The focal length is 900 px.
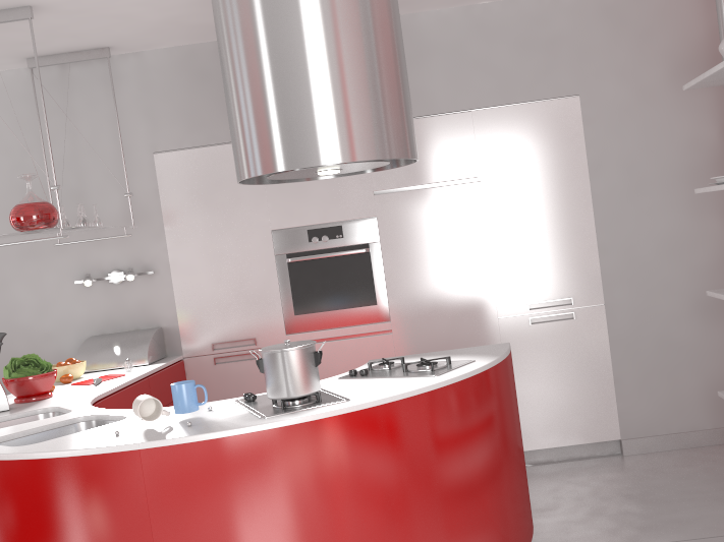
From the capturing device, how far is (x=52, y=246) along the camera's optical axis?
17.2ft

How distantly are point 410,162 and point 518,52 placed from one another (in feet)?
6.33

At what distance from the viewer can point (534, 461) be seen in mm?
5090

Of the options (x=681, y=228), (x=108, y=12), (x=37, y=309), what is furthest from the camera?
(x=37, y=309)

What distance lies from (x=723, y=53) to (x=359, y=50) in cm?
203

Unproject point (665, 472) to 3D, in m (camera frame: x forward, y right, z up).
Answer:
(4.56, 1.57, -1.04)

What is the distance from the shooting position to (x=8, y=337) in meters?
5.31

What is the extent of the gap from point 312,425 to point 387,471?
1.02ft

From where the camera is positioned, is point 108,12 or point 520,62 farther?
point 520,62

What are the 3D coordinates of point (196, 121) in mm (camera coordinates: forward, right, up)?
(5136, -924, 836)

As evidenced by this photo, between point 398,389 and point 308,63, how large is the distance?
3.65 ft

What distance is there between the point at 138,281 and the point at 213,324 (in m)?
0.49

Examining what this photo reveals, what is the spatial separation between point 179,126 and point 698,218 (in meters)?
2.93

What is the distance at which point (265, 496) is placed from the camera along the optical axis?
2.79 metres

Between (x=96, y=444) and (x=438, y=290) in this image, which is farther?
(x=438, y=290)

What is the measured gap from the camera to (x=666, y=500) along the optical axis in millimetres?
4127

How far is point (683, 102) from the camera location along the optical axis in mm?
4864

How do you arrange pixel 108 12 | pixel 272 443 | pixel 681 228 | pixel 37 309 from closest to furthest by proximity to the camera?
pixel 272 443, pixel 108 12, pixel 681 228, pixel 37 309

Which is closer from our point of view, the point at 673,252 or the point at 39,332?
the point at 673,252

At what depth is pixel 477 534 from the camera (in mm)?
3166

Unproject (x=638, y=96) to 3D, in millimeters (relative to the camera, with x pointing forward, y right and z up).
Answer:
(4885, 1522, 964)

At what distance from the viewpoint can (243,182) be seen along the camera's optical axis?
3.30 meters

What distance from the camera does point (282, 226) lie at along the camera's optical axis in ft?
16.8
